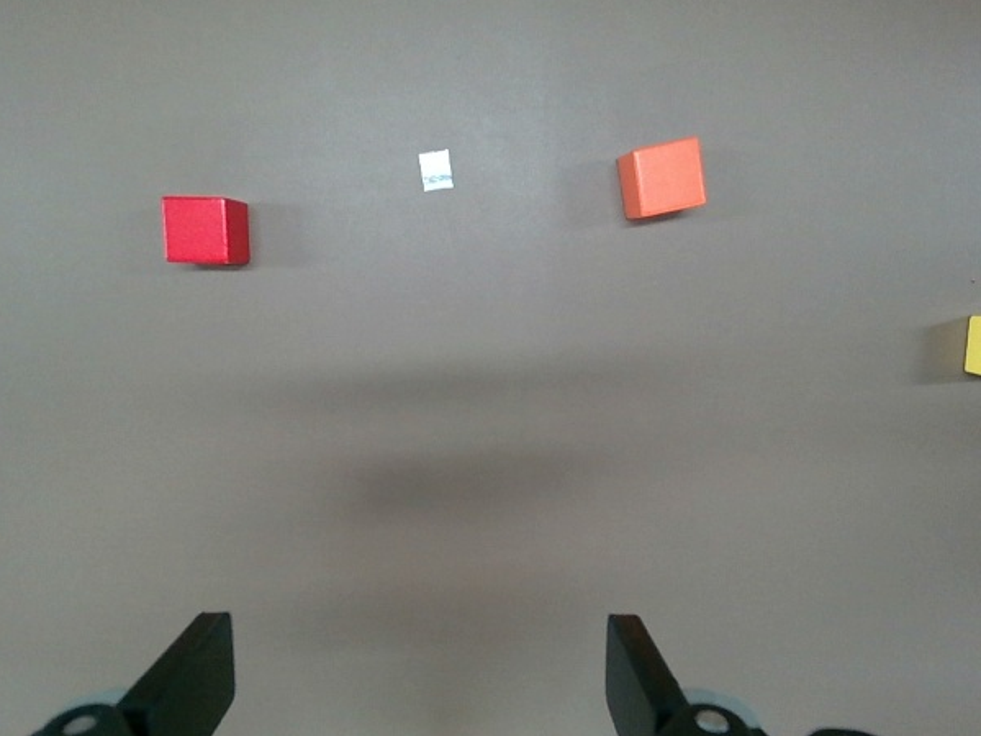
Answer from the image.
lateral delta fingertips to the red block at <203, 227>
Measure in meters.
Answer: 0.185 left
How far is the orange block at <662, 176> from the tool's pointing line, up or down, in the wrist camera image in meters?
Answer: 0.192 up
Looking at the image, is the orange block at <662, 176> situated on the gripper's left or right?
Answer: right
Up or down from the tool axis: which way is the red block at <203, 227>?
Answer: up
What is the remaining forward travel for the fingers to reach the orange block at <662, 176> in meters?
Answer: 0.322
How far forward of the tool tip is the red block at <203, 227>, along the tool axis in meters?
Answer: 0.327
